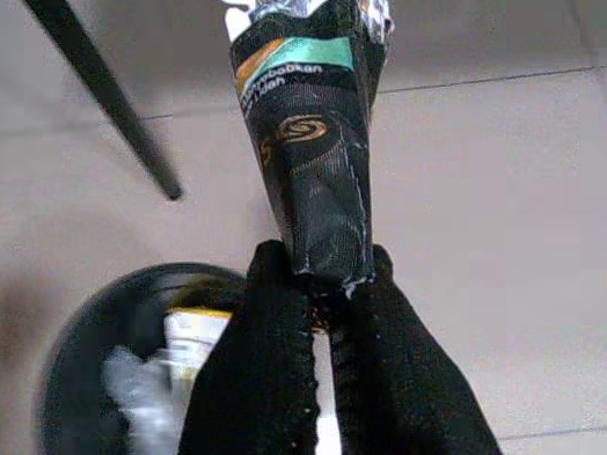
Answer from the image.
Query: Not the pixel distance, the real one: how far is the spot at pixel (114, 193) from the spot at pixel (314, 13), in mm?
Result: Approx. 699 mm
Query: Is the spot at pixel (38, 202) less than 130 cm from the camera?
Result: Yes
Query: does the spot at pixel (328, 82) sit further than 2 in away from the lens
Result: Yes
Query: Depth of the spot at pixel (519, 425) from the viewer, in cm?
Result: Approx. 63 cm
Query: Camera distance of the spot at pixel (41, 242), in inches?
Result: Approx. 29 in
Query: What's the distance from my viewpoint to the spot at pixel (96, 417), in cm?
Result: Approx. 50 cm
